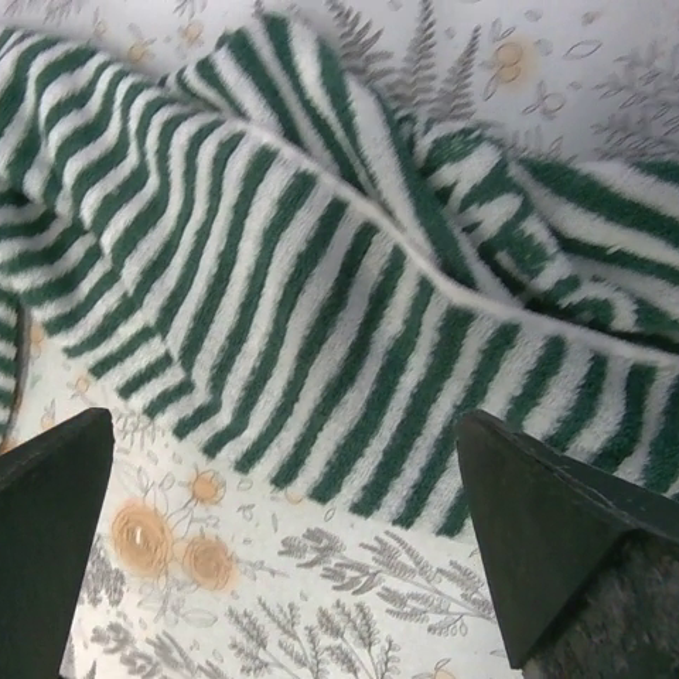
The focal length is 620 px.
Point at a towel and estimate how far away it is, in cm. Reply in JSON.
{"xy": [324, 279], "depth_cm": 22.5}
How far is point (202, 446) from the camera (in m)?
0.280
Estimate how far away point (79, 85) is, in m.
0.274
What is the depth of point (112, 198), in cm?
26.2
